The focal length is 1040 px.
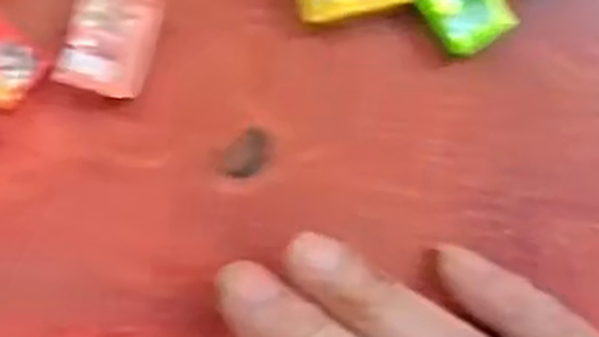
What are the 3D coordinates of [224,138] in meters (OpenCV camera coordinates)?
(-0.018, -0.007, 0.248)

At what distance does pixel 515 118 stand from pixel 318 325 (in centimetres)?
7.7

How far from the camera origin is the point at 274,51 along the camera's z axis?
0.253 meters

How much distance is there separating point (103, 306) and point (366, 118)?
0.255ft

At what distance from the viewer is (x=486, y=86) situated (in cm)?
26.1

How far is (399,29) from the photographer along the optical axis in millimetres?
259

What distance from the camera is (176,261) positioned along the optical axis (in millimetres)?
242

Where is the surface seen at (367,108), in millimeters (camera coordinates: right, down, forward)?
(16, -15, 256)

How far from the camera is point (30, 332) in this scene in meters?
0.238

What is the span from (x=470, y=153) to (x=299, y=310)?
63 mm

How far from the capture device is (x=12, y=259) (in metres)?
0.240

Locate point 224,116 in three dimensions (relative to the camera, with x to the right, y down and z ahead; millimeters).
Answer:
(-18, -12, 249)

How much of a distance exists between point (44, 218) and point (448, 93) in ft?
0.337

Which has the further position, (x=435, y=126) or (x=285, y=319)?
(x=435, y=126)

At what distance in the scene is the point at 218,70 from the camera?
0.818 feet

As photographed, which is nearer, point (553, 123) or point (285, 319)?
point (285, 319)

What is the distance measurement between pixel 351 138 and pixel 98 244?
0.216 feet

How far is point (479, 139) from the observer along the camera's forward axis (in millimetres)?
259

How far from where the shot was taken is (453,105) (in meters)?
0.259

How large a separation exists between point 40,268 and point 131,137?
1.48 inches
